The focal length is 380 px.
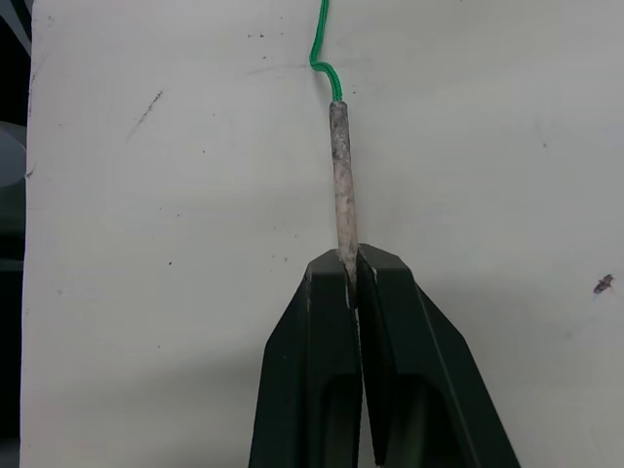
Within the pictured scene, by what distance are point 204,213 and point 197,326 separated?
35 mm

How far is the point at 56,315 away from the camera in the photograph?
0.11 metres

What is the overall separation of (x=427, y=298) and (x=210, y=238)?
0.07 metres

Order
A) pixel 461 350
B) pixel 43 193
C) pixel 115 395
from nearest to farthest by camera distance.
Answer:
pixel 461 350, pixel 115 395, pixel 43 193

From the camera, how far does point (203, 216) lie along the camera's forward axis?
0.12 metres

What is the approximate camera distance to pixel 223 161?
0.13 meters

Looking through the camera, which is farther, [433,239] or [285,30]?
[285,30]

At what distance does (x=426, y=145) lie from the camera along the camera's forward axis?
12.3 cm

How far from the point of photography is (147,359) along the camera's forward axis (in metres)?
0.11

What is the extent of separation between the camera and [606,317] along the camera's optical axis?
105mm

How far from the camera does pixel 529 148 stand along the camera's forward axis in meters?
0.12

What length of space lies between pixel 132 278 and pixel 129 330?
15mm

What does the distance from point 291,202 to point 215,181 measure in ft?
0.09

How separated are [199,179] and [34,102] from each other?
0.247 ft

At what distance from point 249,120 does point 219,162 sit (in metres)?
0.02

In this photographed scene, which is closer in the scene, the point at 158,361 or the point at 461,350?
the point at 461,350

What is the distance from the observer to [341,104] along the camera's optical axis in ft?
0.39

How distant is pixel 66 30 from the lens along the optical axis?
15.2 centimetres

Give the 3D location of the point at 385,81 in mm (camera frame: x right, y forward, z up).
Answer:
(26, 132, 52)

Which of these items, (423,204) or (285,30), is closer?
(423,204)

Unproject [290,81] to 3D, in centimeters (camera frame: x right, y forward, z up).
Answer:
(-0.8, 13.4, 5.3)

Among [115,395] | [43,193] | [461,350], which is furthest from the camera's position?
[43,193]

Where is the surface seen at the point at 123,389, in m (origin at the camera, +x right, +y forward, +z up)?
(-0.052, 0.104, -0.044)
